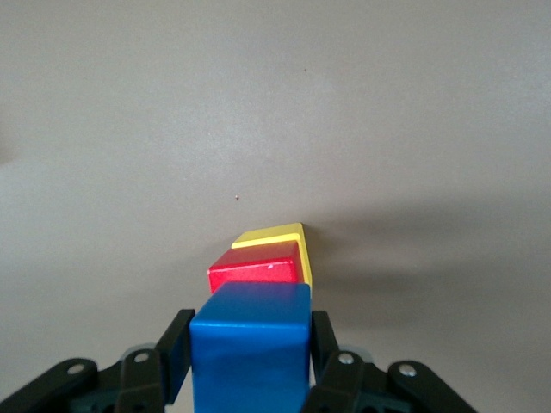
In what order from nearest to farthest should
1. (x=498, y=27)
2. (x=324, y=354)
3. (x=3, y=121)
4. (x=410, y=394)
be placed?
(x=410, y=394) < (x=324, y=354) < (x=498, y=27) < (x=3, y=121)

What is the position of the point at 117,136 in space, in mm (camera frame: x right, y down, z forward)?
(-134, -60, 278)

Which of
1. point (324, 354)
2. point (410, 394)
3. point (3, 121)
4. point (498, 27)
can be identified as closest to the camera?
point (410, 394)

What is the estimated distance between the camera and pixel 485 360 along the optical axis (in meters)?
0.268

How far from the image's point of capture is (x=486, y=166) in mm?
252

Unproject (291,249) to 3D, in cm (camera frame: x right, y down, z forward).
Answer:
(0.8, 2.4, 19.1)

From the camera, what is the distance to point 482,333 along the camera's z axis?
0.266m

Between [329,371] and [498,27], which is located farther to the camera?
[498,27]

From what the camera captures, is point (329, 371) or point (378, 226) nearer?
point (329, 371)

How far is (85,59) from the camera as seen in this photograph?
27.3cm

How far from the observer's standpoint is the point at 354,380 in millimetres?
103

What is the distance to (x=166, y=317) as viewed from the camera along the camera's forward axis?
291 mm

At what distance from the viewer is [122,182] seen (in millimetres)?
282

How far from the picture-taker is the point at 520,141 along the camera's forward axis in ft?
0.813

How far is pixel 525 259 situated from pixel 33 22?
44.1 cm

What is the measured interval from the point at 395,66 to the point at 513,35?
85 millimetres

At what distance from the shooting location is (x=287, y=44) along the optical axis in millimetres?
256

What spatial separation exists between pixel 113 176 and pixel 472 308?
1.034 ft

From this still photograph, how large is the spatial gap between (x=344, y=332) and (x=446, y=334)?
0.268 ft

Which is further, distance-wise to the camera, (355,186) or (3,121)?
(3,121)

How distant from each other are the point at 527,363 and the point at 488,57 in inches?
9.52

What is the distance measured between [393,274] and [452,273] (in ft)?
0.152

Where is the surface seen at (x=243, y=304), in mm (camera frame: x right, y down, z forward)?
(-15, 42, 145)
